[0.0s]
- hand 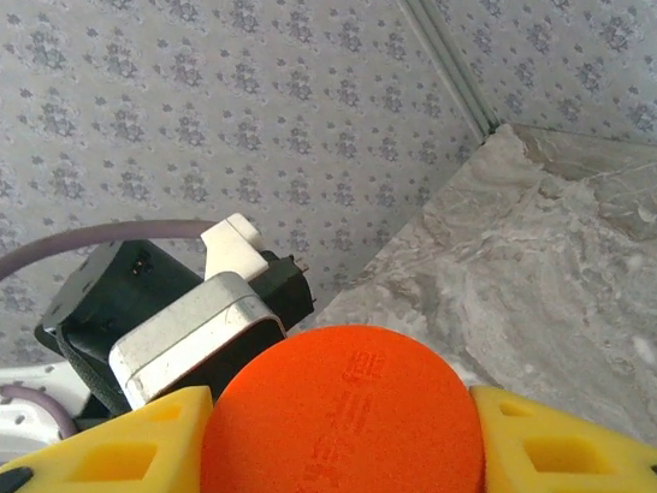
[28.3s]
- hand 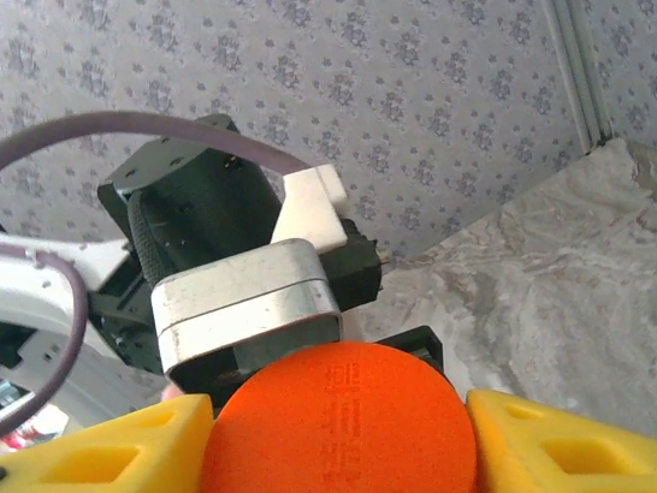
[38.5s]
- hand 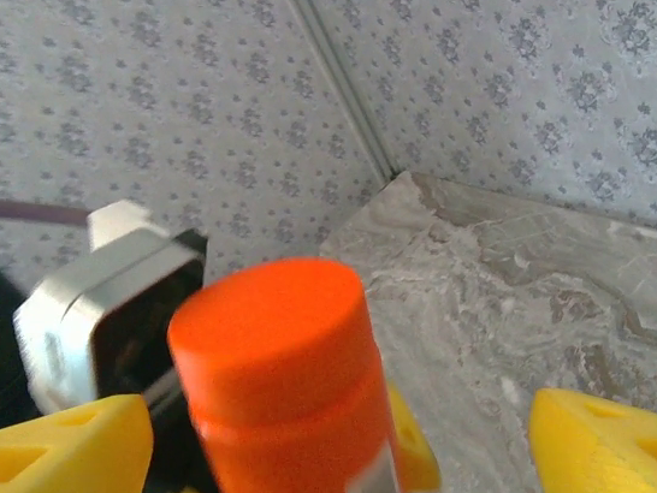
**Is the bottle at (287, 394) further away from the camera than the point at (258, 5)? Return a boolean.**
false

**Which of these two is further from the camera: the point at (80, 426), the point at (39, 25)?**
point at (39, 25)

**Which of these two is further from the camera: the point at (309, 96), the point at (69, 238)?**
point at (309, 96)

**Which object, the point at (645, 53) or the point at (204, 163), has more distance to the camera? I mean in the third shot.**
point at (204, 163)

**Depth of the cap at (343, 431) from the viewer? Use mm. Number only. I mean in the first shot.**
81

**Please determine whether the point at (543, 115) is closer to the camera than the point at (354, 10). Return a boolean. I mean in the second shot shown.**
false

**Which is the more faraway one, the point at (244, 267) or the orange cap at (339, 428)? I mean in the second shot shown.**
point at (244, 267)

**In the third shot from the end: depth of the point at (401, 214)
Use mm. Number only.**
906

